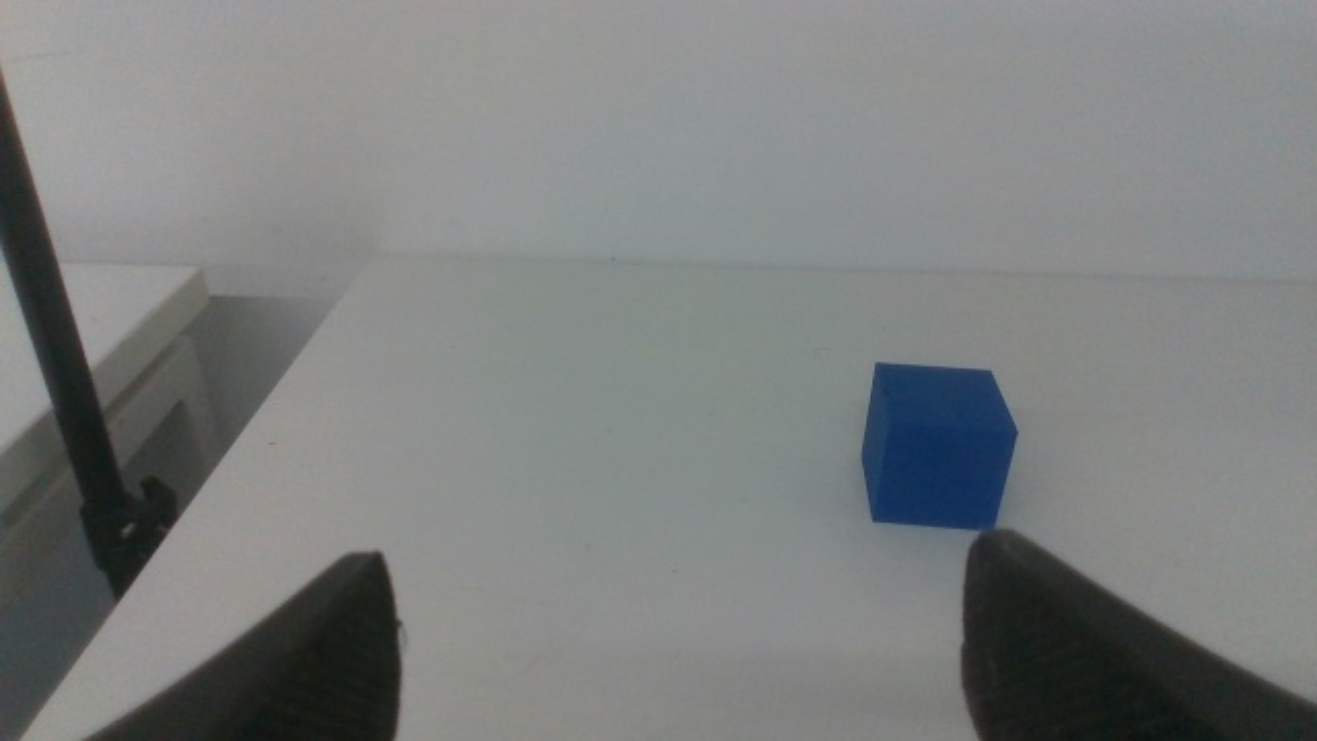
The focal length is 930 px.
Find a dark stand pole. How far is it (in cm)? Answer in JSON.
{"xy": [75, 392], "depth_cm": 39.6}
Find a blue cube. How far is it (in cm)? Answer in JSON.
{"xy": [937, 445], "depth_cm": 36.7}
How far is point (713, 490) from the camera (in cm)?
41.4
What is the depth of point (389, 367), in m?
0.506
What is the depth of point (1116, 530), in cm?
39.3
